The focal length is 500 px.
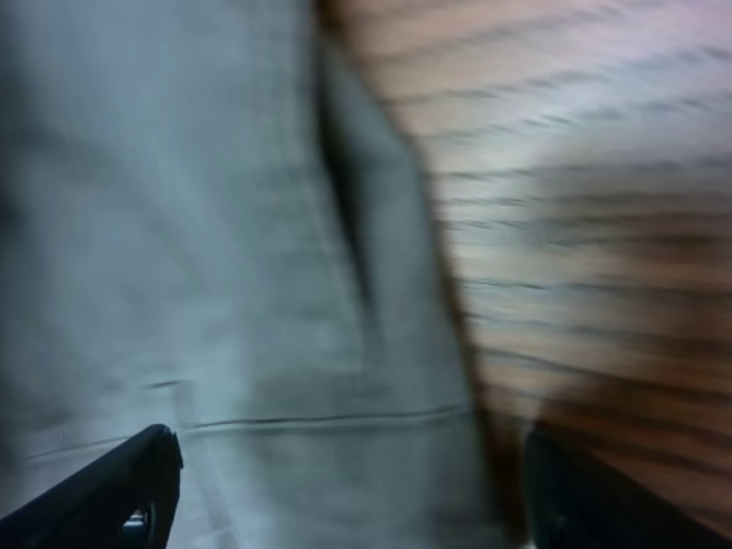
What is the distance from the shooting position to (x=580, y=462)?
0.076 m

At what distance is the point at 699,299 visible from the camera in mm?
88

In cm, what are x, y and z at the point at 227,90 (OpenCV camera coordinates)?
(-3.3, -4.4, 11.7)

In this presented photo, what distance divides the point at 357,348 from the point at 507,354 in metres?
0.032

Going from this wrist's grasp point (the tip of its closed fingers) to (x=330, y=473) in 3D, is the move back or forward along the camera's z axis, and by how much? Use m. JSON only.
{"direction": "forward", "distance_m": 0.023}

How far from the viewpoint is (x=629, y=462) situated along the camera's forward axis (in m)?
0.096

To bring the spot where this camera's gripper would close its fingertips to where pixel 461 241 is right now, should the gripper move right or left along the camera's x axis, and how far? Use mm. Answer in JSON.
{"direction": "right", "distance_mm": 23}

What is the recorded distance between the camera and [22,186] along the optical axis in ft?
0.526

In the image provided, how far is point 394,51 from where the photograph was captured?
10.6 cm

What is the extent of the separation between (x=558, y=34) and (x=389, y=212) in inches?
1.83

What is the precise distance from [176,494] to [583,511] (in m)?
0.073

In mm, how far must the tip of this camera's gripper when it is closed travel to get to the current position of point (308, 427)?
26

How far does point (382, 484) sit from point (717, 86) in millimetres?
100

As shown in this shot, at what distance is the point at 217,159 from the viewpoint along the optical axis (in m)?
0.123

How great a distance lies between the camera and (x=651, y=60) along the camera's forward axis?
0.286 feet

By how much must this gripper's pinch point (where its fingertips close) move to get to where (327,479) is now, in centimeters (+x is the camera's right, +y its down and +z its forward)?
(-0.6, 1.5, 2.4)

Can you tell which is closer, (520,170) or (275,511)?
(520,170)

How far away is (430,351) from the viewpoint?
0.350 feet

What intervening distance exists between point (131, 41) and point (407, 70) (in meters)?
0.078

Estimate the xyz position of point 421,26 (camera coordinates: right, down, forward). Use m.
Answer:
(0.012, -0.052, 0.103)

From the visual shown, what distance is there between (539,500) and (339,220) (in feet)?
0.225

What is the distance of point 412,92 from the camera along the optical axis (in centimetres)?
10.5

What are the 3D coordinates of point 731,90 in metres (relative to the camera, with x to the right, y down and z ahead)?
(0.061, -0.031, 0.083)

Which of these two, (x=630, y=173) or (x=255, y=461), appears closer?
(x=630, y=173)

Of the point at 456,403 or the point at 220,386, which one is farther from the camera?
the point at 220,386
